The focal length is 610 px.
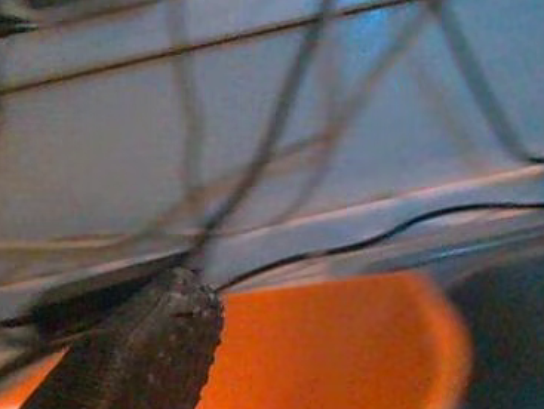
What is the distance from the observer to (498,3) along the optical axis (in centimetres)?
47.9

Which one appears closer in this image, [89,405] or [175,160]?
[89,405]

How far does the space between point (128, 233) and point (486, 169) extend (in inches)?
12.61

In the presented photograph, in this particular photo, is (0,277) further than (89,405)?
Yes

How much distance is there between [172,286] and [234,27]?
43.0cm

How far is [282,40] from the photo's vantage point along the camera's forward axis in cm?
49.2

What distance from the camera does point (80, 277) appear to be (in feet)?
1.82

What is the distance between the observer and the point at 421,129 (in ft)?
1.70

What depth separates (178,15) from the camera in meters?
0.50

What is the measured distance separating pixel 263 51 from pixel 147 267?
20.4 centimetres

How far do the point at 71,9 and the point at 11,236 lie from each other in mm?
204

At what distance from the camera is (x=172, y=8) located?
495 millimetres

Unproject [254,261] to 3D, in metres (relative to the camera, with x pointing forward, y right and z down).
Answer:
(0.541, -0.015, 0.052)

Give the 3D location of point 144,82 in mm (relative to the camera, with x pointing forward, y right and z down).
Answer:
(512, -100, -97)

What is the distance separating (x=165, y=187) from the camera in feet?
1.74

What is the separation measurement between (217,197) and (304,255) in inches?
3.54

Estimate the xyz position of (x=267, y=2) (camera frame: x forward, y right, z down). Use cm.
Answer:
(48.7, -0.2, -15.6)

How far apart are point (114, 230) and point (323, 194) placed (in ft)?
0.61

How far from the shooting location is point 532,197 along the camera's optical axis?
512 millimetres

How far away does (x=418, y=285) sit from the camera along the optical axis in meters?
0.24
